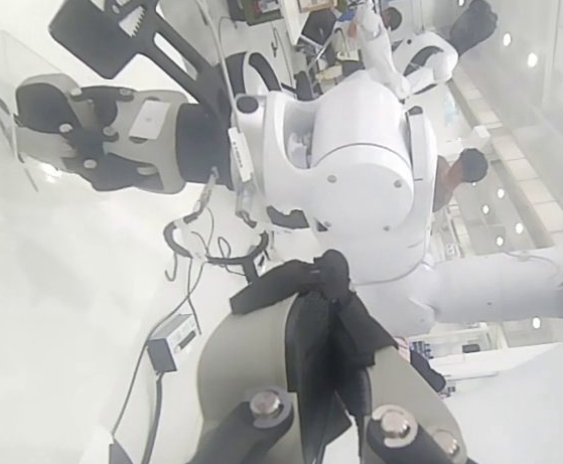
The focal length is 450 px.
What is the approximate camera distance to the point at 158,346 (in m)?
1.477

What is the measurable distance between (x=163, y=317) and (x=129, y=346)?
1.206 metres

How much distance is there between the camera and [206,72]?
0.311 metres

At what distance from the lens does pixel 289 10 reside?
6.730ft

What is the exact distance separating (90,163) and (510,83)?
6.755m

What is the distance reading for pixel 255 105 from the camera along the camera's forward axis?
1.085 feet

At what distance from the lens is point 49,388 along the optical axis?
35.5 cm

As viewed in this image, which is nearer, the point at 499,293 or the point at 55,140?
the point at 55,140

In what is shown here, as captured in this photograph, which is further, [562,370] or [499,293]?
[499,293]

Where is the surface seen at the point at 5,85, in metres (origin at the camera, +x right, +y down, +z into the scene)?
(-0.206, -0.103, 0.404)

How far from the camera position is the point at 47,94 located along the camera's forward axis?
0.354 m

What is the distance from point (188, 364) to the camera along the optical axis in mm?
1689

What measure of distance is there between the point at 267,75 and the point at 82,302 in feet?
7.281

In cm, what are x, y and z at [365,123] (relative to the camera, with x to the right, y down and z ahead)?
(6.2, -7.1, 32.7)

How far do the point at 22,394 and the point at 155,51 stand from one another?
249mm

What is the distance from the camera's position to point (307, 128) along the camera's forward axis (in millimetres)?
378

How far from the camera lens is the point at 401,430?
0.080 m

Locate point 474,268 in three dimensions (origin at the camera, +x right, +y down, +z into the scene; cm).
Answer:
(23.1, 4.7, 50.2)

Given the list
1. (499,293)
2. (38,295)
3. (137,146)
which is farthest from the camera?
(499,293)

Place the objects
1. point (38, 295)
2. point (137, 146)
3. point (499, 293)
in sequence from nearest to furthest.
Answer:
point (137, 146) → point (38, 295) → point (499, 293)

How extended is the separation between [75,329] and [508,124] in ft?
21.393

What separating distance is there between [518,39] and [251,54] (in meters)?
4.978
